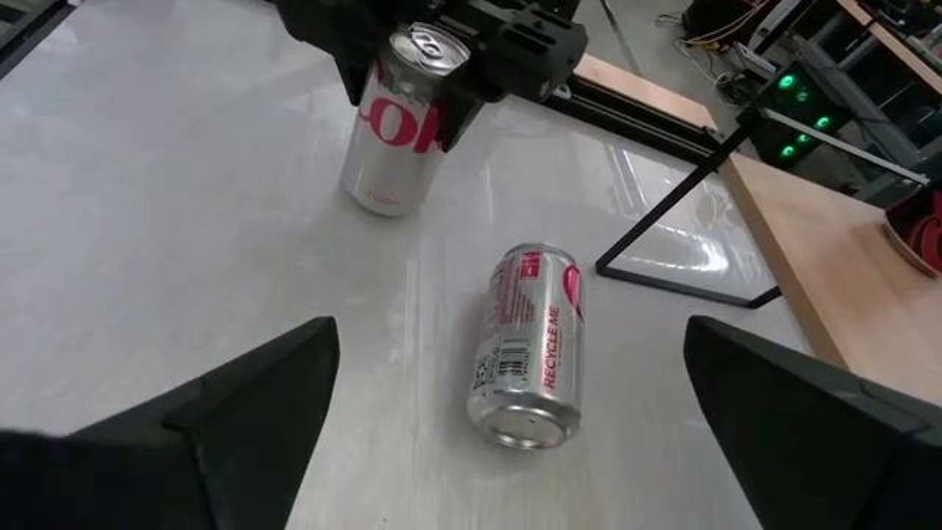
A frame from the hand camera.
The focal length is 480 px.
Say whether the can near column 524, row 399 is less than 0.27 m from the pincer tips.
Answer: yes
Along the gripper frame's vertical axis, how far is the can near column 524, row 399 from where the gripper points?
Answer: down by 0.098 m
